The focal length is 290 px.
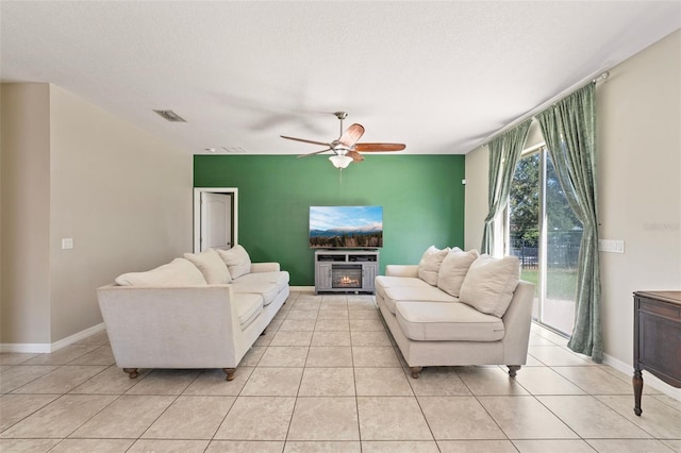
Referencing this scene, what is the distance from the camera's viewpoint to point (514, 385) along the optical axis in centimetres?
231

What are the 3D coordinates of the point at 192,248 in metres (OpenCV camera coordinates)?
(-2.95, 0.43, 5.71)

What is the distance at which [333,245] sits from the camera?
543 cm

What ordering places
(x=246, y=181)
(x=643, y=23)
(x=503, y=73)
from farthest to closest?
(x=246, y=181)
(x=503, y=73)
(x=643, y=23)

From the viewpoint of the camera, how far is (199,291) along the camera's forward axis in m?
2.25

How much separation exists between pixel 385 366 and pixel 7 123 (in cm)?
442

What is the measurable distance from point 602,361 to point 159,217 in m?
5.90

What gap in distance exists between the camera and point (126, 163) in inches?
155

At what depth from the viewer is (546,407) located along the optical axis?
201 centimetres

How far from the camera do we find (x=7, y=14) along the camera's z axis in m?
1.91

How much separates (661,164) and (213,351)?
3817 mm

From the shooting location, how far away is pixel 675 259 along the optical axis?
211 cm

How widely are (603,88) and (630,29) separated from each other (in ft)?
2.37

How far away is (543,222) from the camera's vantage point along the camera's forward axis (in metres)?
3.62

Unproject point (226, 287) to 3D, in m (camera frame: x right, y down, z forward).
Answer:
(-0.90, 0.48, 2.25)

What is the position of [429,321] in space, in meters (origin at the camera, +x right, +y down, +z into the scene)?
(0.73, 0.79, 2.37)

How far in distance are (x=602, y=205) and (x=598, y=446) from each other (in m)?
2.03

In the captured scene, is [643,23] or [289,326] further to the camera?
[289,326]

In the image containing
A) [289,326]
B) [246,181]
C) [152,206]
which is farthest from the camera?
[246,181]

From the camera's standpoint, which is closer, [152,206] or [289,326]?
[289,326]

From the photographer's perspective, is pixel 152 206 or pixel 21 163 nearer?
pixel 21 163

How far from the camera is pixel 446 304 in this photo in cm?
274

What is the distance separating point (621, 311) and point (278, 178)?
5167 mm
